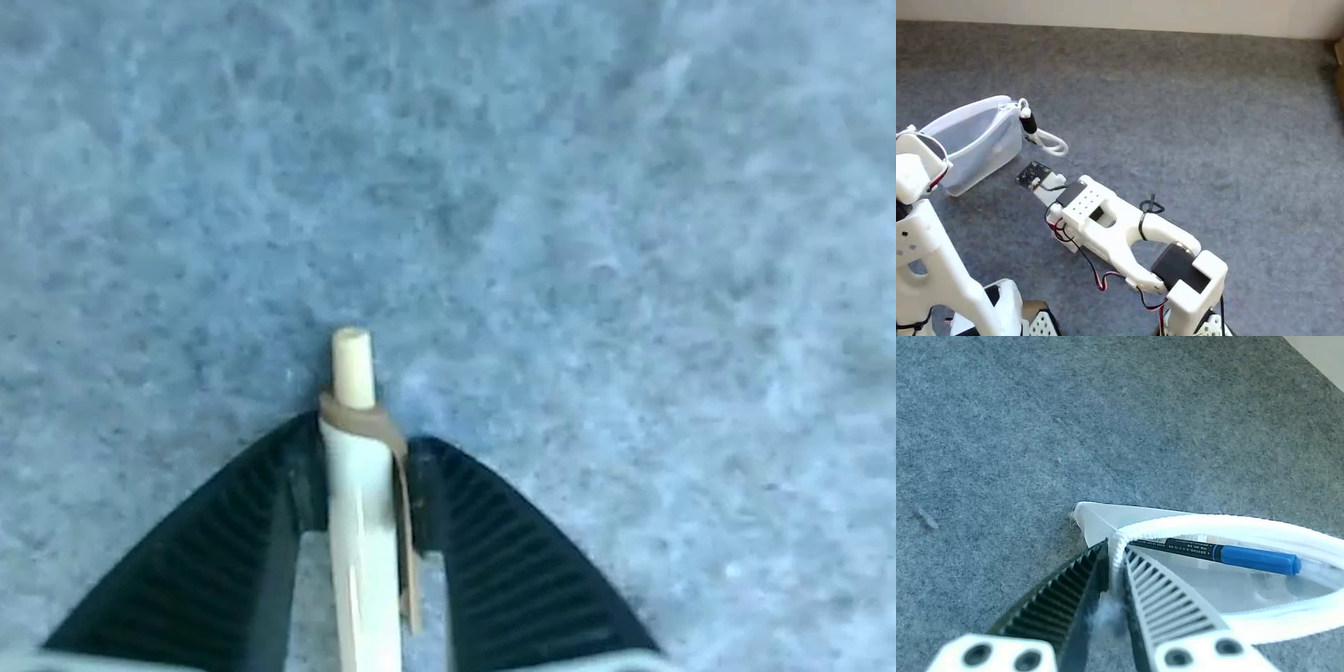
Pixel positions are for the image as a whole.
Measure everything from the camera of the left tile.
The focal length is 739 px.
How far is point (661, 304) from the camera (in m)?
0.11
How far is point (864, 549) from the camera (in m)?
0.12
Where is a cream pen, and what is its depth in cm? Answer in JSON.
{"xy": [362, 569], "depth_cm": 11.5}
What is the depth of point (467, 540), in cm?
9.5
